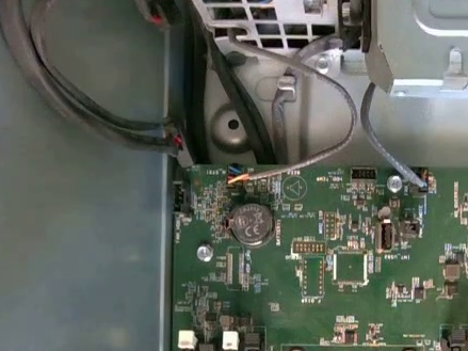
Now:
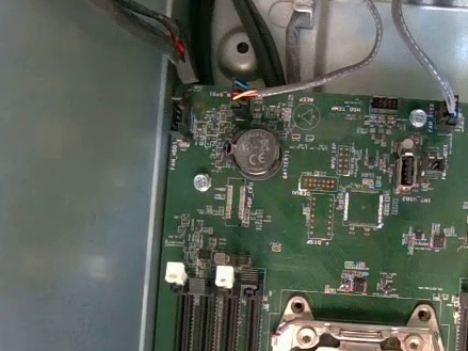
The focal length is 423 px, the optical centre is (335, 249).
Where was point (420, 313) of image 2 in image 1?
out of view
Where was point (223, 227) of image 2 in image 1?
[226, 292]
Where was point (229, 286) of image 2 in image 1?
[235, 348]
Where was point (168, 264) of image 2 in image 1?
[180, 332]
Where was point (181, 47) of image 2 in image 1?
[179, 138]
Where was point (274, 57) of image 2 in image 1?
[262, 131]
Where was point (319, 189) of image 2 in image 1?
[309, 253]
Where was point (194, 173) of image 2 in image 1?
[197, 245]
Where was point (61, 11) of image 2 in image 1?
[81, 148]
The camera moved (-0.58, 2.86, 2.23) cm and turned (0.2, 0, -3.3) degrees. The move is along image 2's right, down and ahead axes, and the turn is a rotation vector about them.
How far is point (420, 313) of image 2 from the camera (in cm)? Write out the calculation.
Match in image 1: out of view, so can't triangulate
Depth by eye ≈ 18.9 cm
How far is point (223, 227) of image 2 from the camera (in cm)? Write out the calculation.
Match in image 1: (226, 292)
Lens distortion: small
Without the rotation = (226, 292) rotated by (-0.2, 0, 3.3) degrees = (224, 287)
Parallax in y = 287 - 227 = 60 px
Pixels from centre = 287 - 249 = 38 px
Depth = (focal length × move down - pixels from centre × move ahead) / parallax = (423 × 2.86 - 38 × 2.23) / 60 = (1209.78 - 84.74) / 60 = 1125.04 / 60 = 18.8 cm
